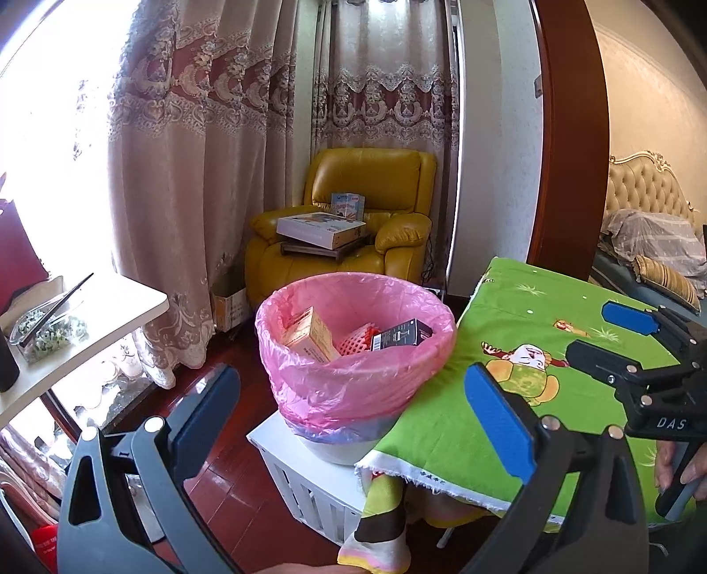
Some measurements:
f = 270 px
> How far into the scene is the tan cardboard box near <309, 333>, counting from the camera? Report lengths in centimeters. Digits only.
31
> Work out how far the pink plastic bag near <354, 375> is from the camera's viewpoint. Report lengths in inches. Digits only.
9
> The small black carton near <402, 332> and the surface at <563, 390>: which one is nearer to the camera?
surface at <563, 390>
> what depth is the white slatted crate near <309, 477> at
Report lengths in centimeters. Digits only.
33
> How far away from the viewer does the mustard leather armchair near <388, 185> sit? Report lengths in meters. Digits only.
1.59
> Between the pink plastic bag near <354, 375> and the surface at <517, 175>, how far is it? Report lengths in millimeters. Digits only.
1315
